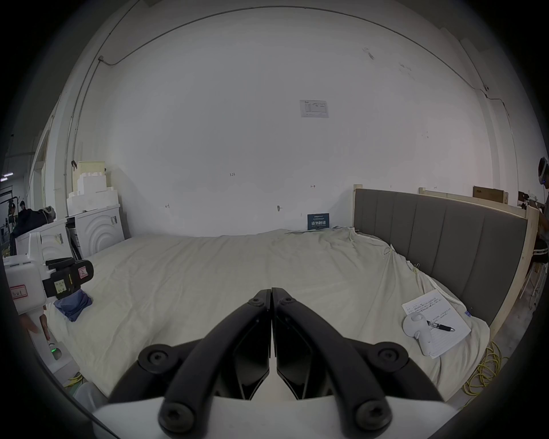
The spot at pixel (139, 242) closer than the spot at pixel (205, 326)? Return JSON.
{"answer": false}
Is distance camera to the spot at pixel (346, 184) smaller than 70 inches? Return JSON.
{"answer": true}
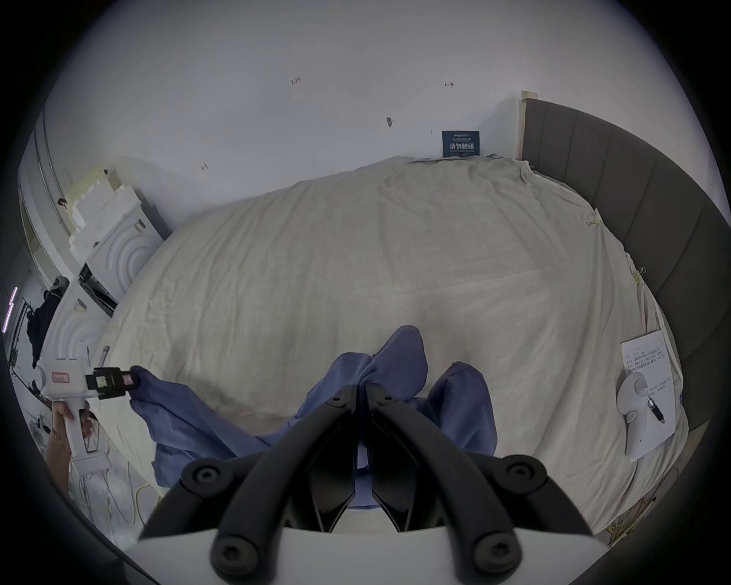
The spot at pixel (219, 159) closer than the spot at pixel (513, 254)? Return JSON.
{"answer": false}
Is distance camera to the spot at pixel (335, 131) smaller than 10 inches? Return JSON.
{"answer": false}
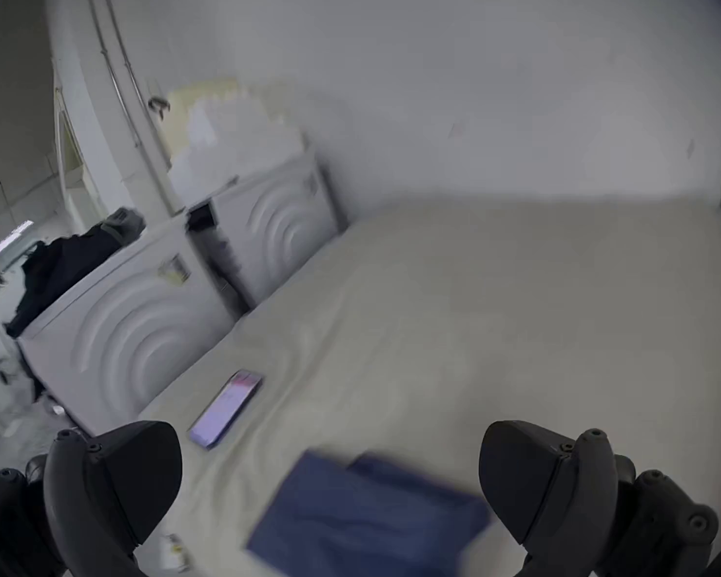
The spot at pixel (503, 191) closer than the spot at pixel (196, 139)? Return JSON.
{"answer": false}
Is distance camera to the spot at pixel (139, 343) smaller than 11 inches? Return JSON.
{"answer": false}
